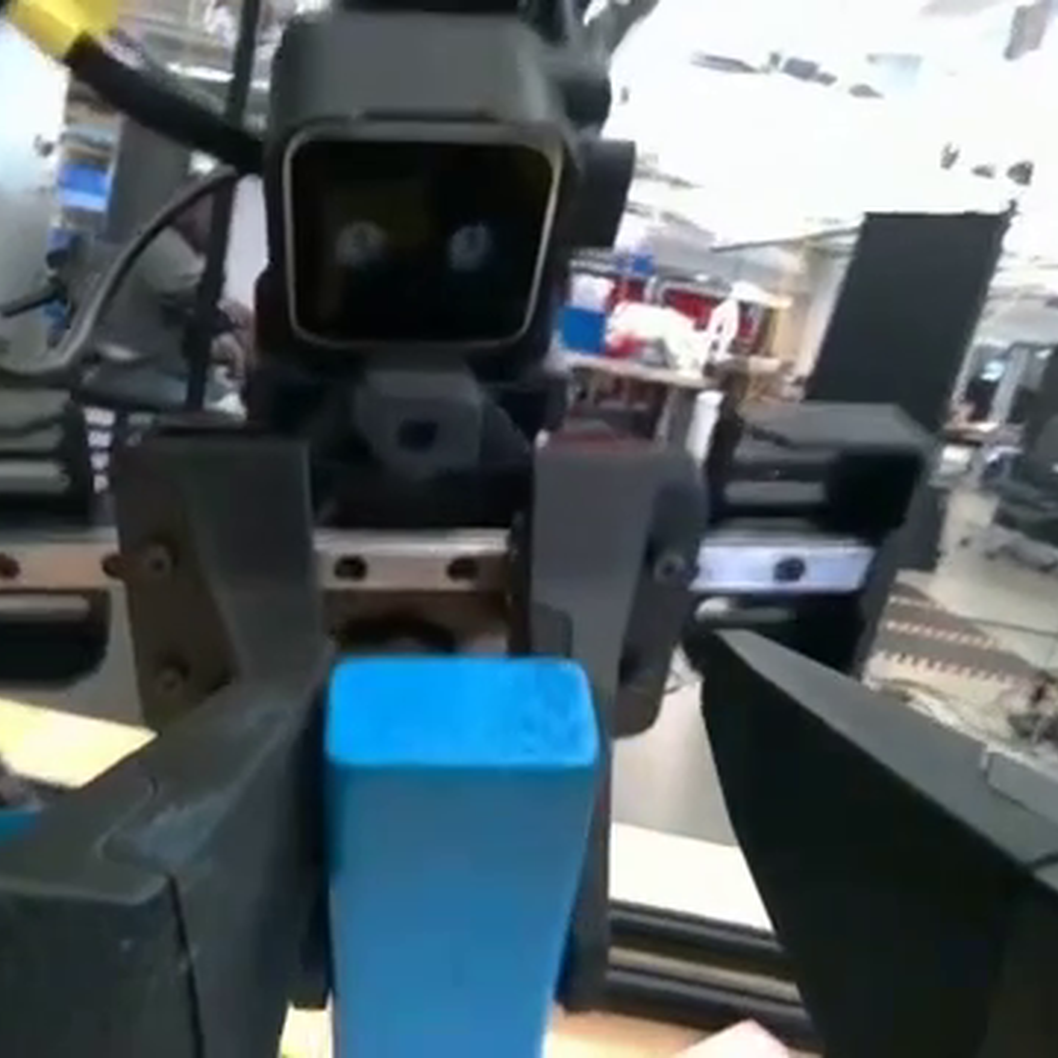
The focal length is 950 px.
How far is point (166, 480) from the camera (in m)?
0.144
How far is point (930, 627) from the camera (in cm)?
423.5
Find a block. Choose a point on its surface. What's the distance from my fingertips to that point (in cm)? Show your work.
Where the fingertips would meet: at (511, 682), depth ≈ 10.9 cm
Block: at (462, 839), depth ≈ 8.8 cm
Ahead = object depth - fingertip depth = 8.8 - 10.9 = -2.1 cm
Right of the fingertips ≈ -0.6 cm
Down from the fingertips ≈ 1.1 cm
Total distance = √(ahead² + right² + down²) = √((-2.1)² + (-0.6)² + 1.1²) = 2.4 cm
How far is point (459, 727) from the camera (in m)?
0.087
